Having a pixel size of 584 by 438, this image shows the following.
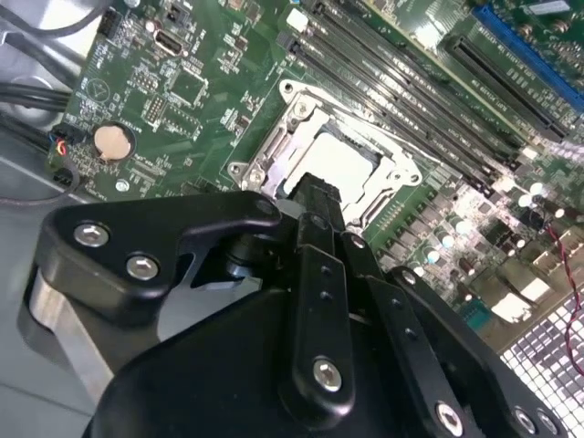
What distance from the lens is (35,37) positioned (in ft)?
0.65

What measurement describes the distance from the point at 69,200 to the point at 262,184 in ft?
0.38

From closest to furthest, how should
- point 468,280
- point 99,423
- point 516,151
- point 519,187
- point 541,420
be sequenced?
point 99,423 → point 541,420 → point 516,151 → point 519,187 → point 468,280

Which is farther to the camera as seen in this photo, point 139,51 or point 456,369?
point 139,51

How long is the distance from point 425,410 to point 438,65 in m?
0.16

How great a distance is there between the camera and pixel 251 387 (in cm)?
6.4

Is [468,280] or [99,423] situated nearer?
[99,423]

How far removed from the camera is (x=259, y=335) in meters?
0.07

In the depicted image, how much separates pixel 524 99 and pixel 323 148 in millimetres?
114

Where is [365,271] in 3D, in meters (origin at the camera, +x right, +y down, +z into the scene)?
(0.023, 0.017, 0.113)

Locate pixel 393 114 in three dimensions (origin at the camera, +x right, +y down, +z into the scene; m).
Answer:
(0.059, -0.058, 0.206)

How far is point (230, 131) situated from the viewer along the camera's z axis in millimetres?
210

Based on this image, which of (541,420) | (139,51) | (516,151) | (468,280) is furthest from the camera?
(468,280)

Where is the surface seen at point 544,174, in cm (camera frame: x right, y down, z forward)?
(16.2, -2.7, 22.8)

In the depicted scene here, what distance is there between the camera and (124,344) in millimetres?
67

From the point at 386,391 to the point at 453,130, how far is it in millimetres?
179

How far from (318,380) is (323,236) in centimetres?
6.0

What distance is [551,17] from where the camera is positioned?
0.15m

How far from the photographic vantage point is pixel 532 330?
0.768 ft

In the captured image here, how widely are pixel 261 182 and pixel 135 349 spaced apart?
0.519 feet

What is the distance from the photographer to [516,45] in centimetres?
18.7

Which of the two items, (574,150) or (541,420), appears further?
(574,150)

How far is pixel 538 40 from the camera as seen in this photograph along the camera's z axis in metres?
0.17
